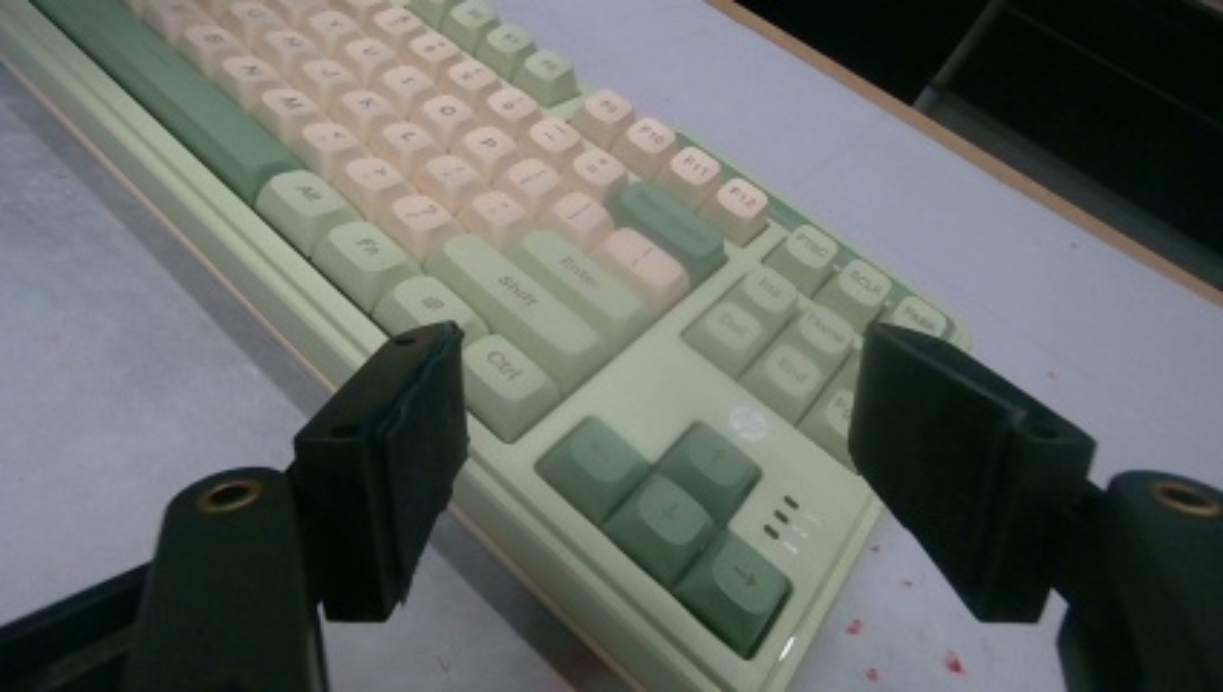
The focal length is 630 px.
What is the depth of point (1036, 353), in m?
0.266
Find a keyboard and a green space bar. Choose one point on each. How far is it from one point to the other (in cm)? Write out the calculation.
Keyboard: pixel (379, 154), depth ≈ 18.1 cm
Green space bar: pixel (226, 139), depth ≈ 16.3 cm
Gap across the image ≈ 3.3 cm
Depth gap = 18.1 − 16.3 = 1.8 cm
Distance = √(gap across the image² + depth gap²) = √(3.3² + 1.8²) = 3.8 cm
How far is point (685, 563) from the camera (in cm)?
12.7
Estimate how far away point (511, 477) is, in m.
0.132
